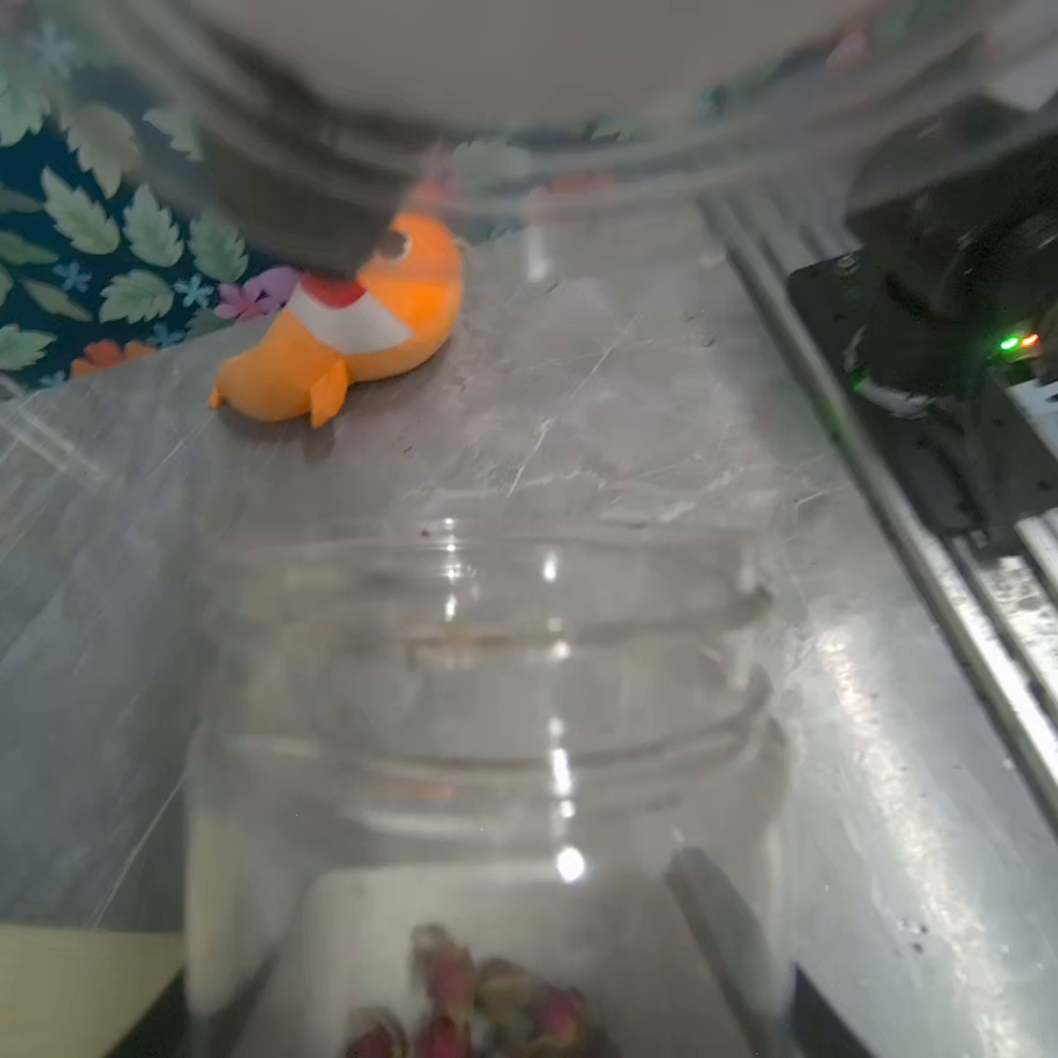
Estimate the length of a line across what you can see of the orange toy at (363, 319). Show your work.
Real size ≈ 20.5 cm
Edges: (230, 404), (460, 258)
Size in pixels = √((460 − 230)² + (404 − 258)²) = 272 px
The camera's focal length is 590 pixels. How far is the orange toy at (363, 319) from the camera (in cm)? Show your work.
Distance = focal length × real size ÷ size in pixels = 590 × 20.5 ÷ 272 = 44.5 cm
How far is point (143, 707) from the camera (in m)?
0.384
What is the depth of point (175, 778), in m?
0.355
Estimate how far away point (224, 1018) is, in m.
0.062
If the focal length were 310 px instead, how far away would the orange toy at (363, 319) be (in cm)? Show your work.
Distance = focal length × real size ÷ size in pixels = 310 × 20.5 ÷ 272 = 23.4 cm
